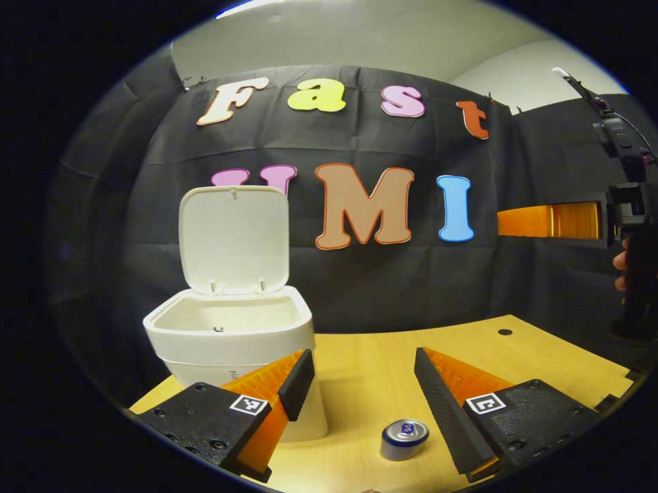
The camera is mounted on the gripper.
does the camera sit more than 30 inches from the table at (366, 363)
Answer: No
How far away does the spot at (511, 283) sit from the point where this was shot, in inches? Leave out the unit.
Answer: 24
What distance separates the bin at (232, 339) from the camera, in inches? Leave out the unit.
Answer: 7
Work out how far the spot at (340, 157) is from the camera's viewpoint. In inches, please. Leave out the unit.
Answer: 25
